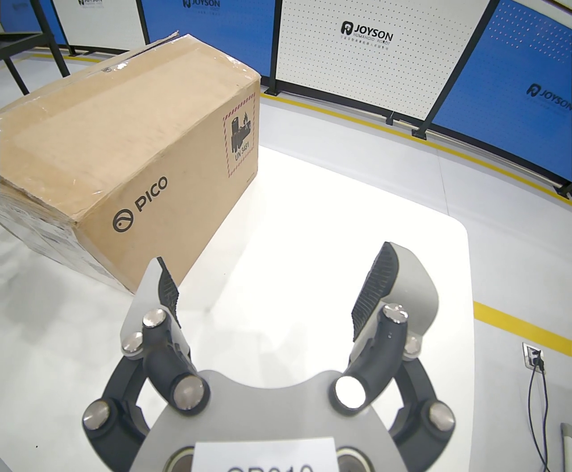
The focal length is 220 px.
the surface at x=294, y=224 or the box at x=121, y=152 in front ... the box at x=121, y=152
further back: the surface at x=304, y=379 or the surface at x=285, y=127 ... the surface at x=285, y=127
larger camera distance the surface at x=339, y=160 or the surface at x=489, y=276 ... the surface at x=339, y=160
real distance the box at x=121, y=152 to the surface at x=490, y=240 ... 179 cm
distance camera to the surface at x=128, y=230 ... 17 cm
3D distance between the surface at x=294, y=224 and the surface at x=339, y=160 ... 137 cm
